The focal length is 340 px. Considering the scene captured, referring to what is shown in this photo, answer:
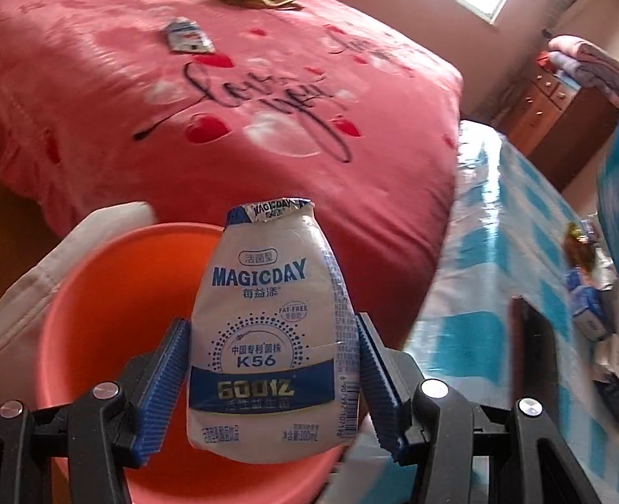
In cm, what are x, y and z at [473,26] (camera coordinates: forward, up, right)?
(201.4, 169.7, 133.8)

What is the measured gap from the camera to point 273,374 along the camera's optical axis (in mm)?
98

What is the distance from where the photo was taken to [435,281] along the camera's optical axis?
28.2 cm

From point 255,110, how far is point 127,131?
0.177 meters

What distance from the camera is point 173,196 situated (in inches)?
14.32

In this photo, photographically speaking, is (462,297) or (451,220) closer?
(462,297)

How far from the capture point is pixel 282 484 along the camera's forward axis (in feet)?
0.608

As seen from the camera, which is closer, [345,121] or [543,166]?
[345,121]

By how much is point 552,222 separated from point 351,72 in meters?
0.536

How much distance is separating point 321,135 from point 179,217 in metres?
0.229

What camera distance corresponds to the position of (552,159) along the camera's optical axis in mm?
1449

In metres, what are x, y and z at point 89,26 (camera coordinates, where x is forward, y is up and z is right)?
(0.469, 0.453, -0.429)

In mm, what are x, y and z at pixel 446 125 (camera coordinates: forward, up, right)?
(731, 292, 333)

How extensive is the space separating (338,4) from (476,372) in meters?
1.877

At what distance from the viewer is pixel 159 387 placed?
77 mm

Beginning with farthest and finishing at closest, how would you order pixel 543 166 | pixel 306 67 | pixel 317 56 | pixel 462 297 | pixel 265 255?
pixel 543 166
pixel 317 56
pixel 306 67
pixel 462 297
pixel 265 255

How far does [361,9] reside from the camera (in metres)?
2.267

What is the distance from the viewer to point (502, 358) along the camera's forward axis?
0.647 feet

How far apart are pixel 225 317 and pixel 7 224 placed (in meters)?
0.919

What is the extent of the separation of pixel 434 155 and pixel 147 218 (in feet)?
1.659

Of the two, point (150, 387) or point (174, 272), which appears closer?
point (150, 387)

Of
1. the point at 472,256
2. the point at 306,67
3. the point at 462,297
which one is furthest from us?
the point at 306,67

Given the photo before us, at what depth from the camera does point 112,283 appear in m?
0.221
